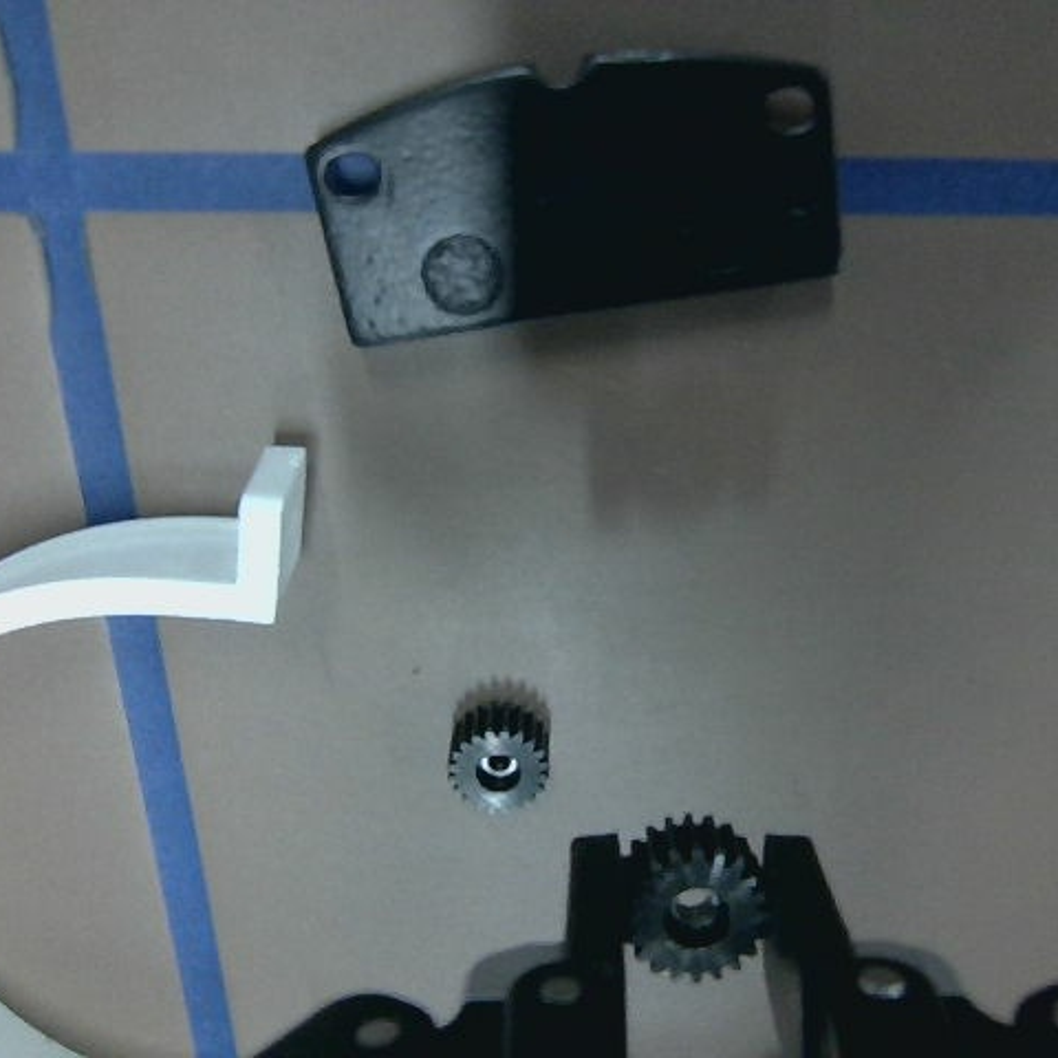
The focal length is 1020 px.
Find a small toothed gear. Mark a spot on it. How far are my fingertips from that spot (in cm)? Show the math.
Where the fingertips would meet: pixel (691, 899), depth ≈ 16.0 cm
Small toothed gear: pixel (702, 913), depth ≈ 15.4 cm
Forward = object depth − fingertip depth = 15.4 − 16.0 = -0.6 cm
Right of the fingertips ≈ 0.1 cm
Down from the fingertips ≈ 0.0 cm
Distance = √(forward² + right² + down²) = √((-0.6)² + 0.1² + 0.0²) = 0.6 cm
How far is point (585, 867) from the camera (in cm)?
14.6
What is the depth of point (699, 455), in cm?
20.4
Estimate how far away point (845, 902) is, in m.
0.25
